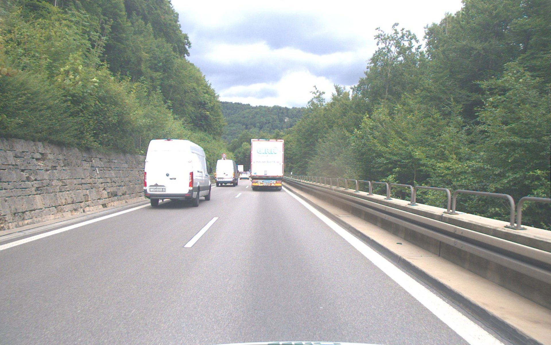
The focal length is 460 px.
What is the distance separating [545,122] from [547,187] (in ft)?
8.28

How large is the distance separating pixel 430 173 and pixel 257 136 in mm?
14842

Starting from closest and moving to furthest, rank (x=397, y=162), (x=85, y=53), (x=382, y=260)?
(x=382, y=260) → (x=85, y=53) → (x=397, y=162)

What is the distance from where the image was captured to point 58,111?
1499 centimetres

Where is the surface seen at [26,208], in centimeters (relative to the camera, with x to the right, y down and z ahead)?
(-670, 99, 1225)

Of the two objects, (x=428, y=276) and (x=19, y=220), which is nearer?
(x=428, y=276)

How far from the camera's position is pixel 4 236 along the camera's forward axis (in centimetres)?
1040

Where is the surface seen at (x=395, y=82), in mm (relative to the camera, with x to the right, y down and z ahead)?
(13694, -9858, 55227)

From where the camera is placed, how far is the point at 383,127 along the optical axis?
103ft

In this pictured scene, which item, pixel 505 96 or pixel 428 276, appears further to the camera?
pixel 505 96

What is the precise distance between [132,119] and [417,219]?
15492 millimetres

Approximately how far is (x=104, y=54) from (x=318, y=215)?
35.7 feet

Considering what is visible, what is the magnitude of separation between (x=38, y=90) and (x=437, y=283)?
12.1 meters

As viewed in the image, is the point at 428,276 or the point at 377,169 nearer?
the point at 428,276

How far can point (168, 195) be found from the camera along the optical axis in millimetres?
17034

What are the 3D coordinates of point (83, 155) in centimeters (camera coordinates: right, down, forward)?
(-731, -50, 1718)

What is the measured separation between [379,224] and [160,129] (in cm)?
2048

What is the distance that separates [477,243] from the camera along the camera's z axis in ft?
21.4

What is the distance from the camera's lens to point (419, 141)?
2996 centimetres

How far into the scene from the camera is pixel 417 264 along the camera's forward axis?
23.8 ft

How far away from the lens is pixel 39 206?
42.4ft

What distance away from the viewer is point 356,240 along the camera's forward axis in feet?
34.6

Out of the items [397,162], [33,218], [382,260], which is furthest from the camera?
[397,162]
